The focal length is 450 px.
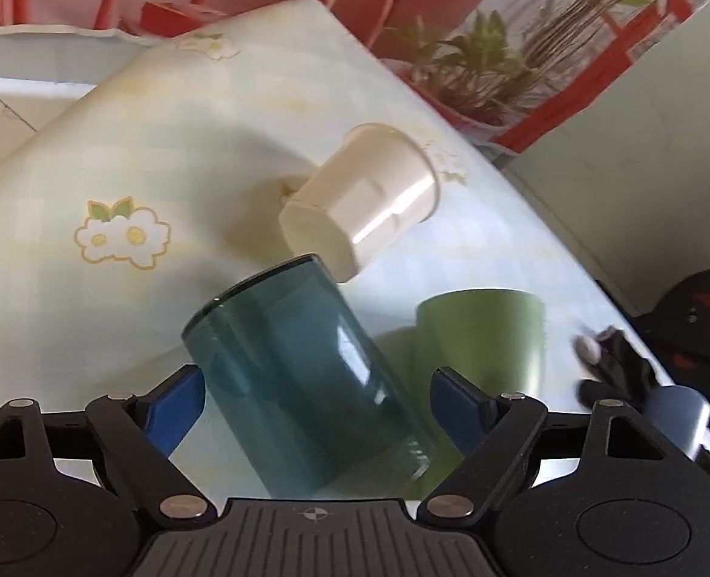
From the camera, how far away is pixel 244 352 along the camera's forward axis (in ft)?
0.436

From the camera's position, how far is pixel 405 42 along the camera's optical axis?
26.31 inches

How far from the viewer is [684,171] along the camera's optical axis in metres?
1.012

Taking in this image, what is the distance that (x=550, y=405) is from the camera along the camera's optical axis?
29.1 centimetres

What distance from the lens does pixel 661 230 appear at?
3.878ft

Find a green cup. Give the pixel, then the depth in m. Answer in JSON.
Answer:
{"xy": [486, 336], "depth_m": 0.194}

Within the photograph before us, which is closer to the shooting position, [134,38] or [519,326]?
[519,326]

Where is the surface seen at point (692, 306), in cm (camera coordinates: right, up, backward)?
(101.8, -6.8, -107.4)

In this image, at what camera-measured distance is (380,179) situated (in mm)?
202

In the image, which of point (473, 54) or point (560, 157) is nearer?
point (473, 54)

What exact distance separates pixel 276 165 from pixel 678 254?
1.471 m

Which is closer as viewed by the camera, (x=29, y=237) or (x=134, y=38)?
(x=29, y=237)

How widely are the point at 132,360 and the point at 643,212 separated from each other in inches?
56.23

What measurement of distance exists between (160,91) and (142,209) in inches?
3.17

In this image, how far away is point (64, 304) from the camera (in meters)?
0.158

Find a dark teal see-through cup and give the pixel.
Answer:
[307, 384]

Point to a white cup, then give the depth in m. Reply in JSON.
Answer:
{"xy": [365, 206], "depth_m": 0.196}

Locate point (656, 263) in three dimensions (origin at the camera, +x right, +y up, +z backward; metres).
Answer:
(1.015, 0.071, -1.266)

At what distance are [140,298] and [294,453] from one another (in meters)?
0.098

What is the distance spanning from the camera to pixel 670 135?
96.1 cm
